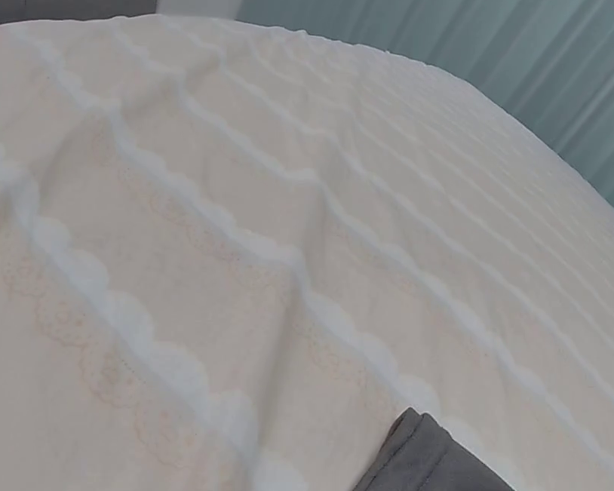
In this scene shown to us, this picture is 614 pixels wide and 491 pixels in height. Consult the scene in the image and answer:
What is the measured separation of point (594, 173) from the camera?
49.29 inches

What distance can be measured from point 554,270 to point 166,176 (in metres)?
0.354

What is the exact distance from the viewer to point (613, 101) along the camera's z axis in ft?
3.778

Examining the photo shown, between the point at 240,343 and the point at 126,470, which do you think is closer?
the point at 126,470

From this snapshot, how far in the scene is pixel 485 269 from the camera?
0.281m

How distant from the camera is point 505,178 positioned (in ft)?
1.653

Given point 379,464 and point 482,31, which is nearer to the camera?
point 379,464

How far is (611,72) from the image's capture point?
1.132 meters

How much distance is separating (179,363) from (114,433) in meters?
0.034

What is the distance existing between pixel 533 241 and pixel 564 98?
1.246 metres

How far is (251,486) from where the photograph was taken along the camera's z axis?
0.108m

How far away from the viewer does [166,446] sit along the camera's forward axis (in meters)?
0.107

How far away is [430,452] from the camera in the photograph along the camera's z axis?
0.345ft

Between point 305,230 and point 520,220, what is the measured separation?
11.81 inches

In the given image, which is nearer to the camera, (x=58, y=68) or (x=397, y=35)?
(x=58, y=68)

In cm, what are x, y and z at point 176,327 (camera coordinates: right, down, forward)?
(-5.0, 2.9, 14.4)

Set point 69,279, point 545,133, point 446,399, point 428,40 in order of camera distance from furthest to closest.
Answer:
point 428,40, point 545,133, point 446,399, point 69,279

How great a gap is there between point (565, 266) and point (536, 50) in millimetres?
1302

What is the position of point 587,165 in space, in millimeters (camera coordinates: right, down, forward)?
(1005, -353, 1266)

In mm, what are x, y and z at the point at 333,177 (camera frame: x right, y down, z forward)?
(18, -48, 285)

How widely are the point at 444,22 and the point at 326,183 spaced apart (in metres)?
1.574

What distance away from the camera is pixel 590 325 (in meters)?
0.302

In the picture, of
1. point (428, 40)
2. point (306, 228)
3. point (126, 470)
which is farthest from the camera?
point (428, 40)
